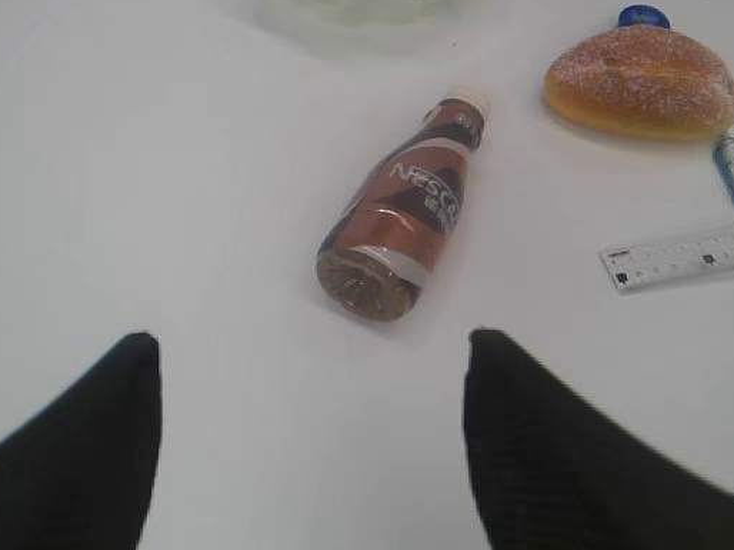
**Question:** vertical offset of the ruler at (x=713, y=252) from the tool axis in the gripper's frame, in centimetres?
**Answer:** The gripper's vertical error to the ruler at (x=713, y=252), expressed in its own frame, is 10.4cm down.

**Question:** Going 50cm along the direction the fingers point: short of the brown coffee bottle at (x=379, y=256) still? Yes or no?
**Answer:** no

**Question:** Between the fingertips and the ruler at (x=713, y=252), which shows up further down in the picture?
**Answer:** In the picture, the fingertips appear further down.

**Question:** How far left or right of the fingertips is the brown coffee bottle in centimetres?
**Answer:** 3.5cm right to line up with the brown coffee bottle.

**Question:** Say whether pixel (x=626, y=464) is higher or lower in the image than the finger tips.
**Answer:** Pixel (x=626, y=464) is lower in the image.

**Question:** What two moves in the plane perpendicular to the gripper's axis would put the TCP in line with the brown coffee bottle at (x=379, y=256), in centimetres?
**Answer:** The alignment correction needed for the brown coffee bottle at (x=379, y=256) in the gripper's own frame is 3.5cm right and 7.9cm down.

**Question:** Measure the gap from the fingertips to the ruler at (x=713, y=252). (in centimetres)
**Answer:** Estimated at 37.2cm.

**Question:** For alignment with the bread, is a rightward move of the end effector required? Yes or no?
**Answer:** yes

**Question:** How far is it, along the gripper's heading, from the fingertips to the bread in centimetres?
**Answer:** Something like 32.5cm.

